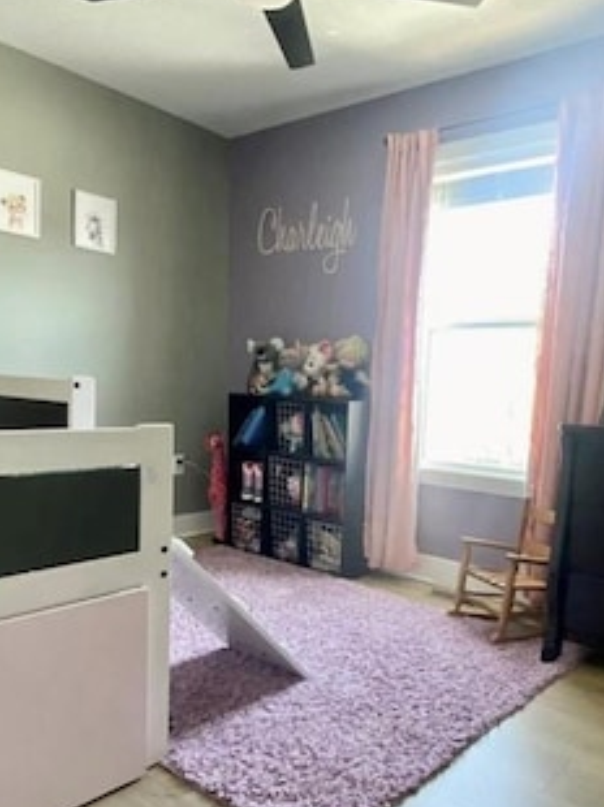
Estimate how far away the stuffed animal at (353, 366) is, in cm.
345.1
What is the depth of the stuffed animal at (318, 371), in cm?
353.1
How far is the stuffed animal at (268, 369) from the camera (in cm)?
377.5
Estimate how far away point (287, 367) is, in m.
3.618
